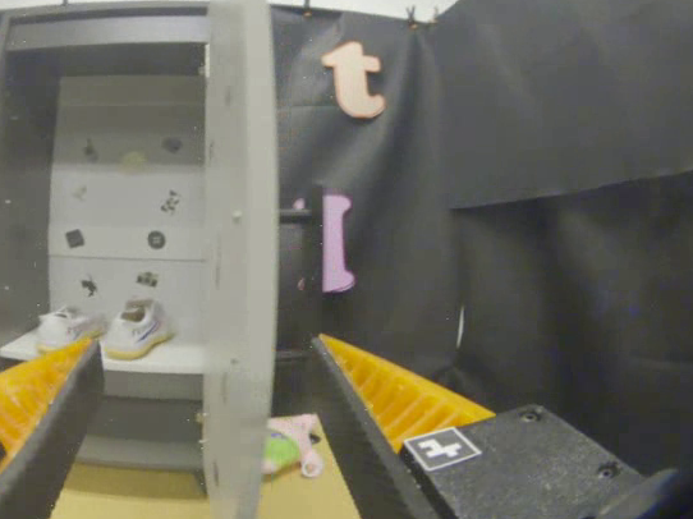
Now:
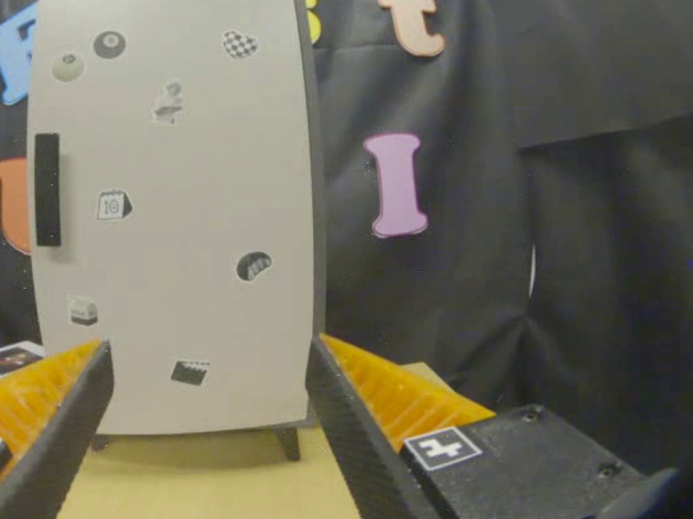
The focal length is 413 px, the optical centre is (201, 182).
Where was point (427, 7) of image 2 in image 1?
[371, 66]
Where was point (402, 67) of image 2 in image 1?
[339, 128]
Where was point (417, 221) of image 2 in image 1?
[344, 280]
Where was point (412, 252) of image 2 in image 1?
[340, 308]
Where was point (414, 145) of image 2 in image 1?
[345, 206]
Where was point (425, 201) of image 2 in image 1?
[353, 260]
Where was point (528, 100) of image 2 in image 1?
[467, 161]
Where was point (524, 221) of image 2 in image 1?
[455, 280]
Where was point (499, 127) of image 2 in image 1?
[434, 187]
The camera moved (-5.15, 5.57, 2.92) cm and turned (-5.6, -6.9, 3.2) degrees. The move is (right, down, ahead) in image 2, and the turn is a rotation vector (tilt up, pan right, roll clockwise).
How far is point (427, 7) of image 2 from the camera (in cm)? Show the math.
Match in image 1: (371, 66)
Lens distortion: too large to triangulate
Estimated depth ≈ 99.0 cm
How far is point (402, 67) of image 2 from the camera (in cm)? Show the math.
Match in image 1: (339, 128)
Lens distortion: too large to triangulate
Estimated depth ≈ 101.3 cm
